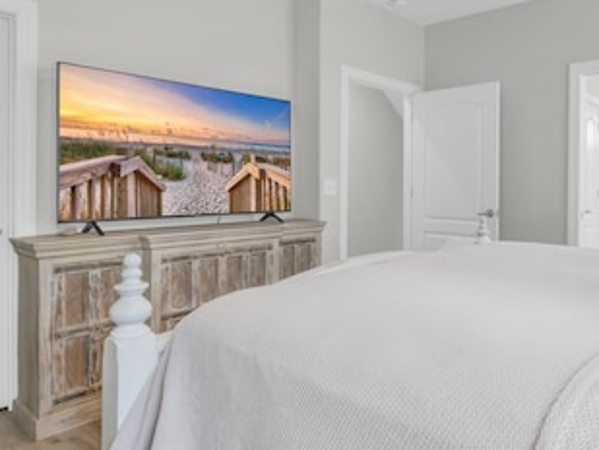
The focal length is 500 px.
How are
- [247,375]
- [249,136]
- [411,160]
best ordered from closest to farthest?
1. [247,375]
2. [249,136]
3. [411,160]

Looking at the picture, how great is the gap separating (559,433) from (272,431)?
0.56 metres

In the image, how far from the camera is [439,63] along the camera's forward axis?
428cm

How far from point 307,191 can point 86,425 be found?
1855 mm

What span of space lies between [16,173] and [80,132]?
340 millimetres

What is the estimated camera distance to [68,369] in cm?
280

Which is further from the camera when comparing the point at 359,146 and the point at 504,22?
the point at 359,146

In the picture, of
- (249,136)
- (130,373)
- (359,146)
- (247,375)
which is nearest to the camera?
(247,375)

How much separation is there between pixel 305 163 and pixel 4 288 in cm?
185

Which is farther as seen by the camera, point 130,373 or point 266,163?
point 266,163

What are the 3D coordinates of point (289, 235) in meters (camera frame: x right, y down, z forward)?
(-0.03, 0.06, 3.45)

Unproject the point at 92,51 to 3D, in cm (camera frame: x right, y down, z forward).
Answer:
(-109, -97, 303)

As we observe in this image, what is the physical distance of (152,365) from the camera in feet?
4.86

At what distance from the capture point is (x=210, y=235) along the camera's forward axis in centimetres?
306

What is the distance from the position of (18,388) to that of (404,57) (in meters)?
3.44

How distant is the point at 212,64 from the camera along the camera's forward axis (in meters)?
3.46

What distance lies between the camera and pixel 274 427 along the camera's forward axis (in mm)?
1038

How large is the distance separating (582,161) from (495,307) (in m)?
2.86

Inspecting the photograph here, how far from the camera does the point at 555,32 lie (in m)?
3.44

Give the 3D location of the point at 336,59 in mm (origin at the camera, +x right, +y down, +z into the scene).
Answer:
(295, -1255, 3734)

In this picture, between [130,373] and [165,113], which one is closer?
[130,373]

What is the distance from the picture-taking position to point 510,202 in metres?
3.85

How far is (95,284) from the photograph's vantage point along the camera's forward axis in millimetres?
2830
